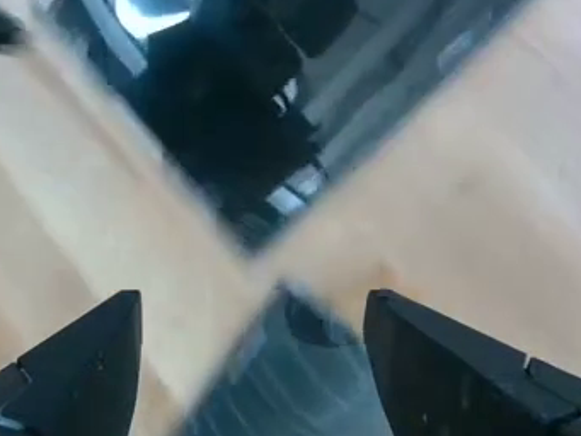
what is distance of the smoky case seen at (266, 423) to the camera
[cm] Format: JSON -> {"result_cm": 18.5}
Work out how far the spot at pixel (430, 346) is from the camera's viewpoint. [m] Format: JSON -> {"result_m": 0.084}
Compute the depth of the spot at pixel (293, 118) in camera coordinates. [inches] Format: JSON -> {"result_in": 7.4}
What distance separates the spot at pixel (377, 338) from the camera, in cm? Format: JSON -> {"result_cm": 10.3}
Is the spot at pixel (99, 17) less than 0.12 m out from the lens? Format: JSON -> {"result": false}
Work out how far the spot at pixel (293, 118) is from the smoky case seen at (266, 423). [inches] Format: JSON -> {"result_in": 4.0}
